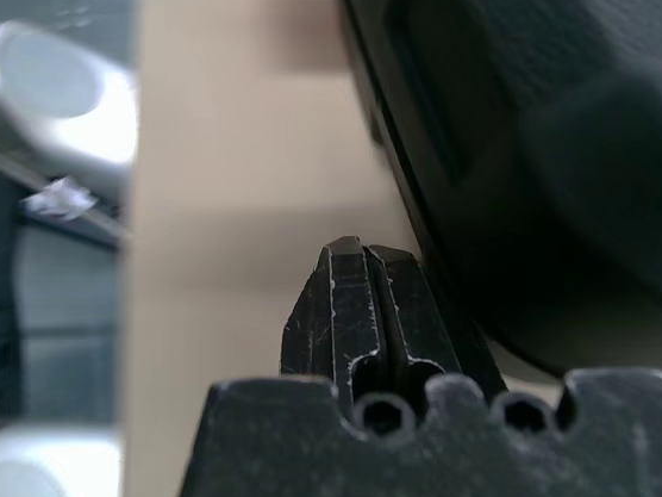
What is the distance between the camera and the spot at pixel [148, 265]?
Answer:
104 millimetres.
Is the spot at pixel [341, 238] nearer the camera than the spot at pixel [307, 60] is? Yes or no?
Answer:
Yes.
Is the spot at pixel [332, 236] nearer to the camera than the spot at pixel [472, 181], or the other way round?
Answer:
The spot at pixel [472, 181].
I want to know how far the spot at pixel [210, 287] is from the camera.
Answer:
100 millimetres.
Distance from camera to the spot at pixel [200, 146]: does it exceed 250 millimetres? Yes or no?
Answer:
No.
